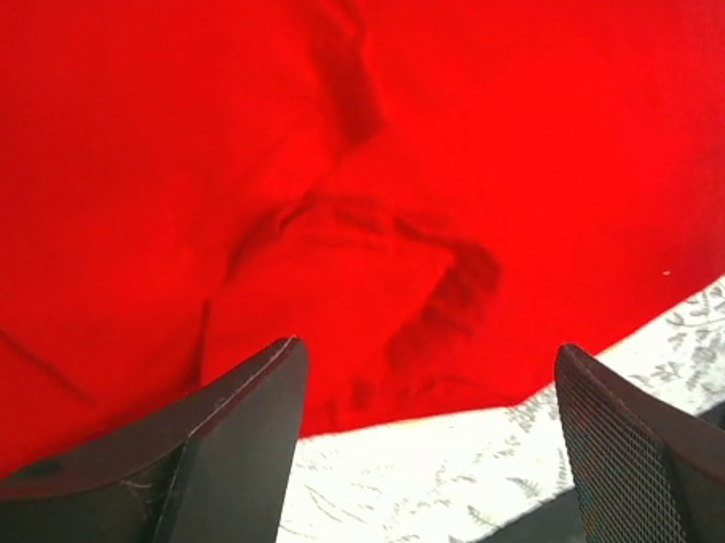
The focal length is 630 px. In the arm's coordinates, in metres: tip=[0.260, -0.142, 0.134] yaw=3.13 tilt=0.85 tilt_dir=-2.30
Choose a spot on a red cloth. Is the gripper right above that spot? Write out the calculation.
Red cloth: at (186, 176)
Where the gripper would land: (249, 259)
Offset right in the picture ≈ -0.020 m
Offset up in the picture ≈ 0.033 m
Picture right, in the arm's axes = (cos(yaw), sin(yaw)) = (cos(3.13), sin(3.13)) = (-1.000, 0.012)
Picture up, in the arm's axes = (-sin(yaw), cos(yaw)) = (-0.012, -1.000)
Move = offset right · picture right + offset up · picture up = -0.020 · (-1.000, 0.012) + 0.033 · (-0.012, -1.000) = (0.020, -0.033) m
Goal = tip + move = (0.260, -0.142) + (0.020, -0.033) = (0.280, -0.175) m
Length of the move = √(0.020² + (-0.033)²) = 0.039 m
Lined up (within 0.02 m)? 0.039 ≥ 0.02, so no
